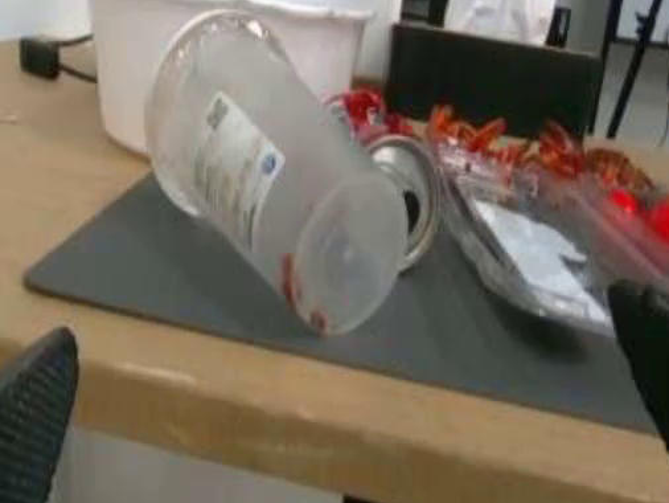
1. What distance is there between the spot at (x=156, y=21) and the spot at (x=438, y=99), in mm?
I get 393 millimetres.
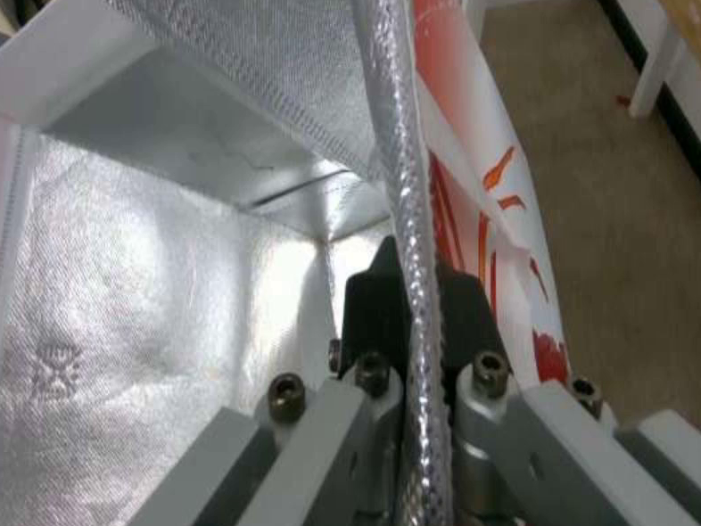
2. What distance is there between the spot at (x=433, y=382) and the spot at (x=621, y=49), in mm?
I get 1481 millimetres.
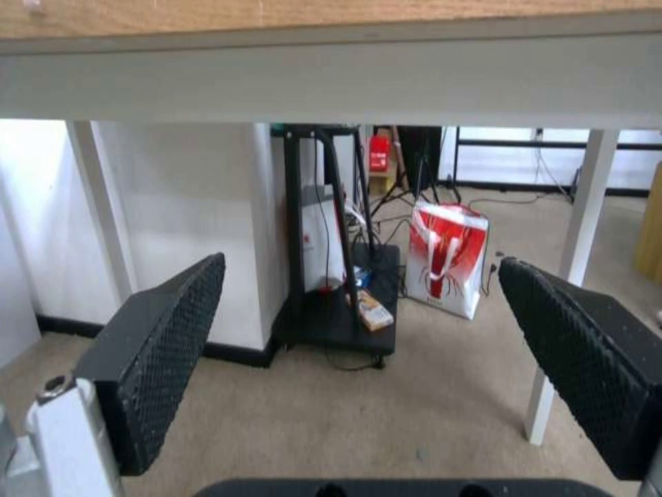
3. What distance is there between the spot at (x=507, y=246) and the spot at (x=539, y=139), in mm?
I get 1074 millimetres.
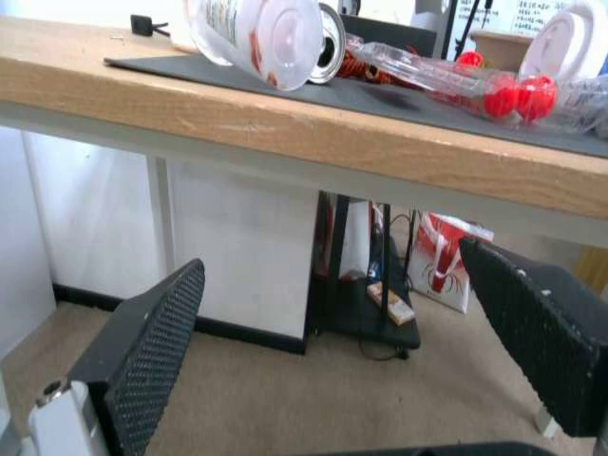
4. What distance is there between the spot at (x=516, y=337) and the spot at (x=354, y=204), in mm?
I get 1047 millimetres.
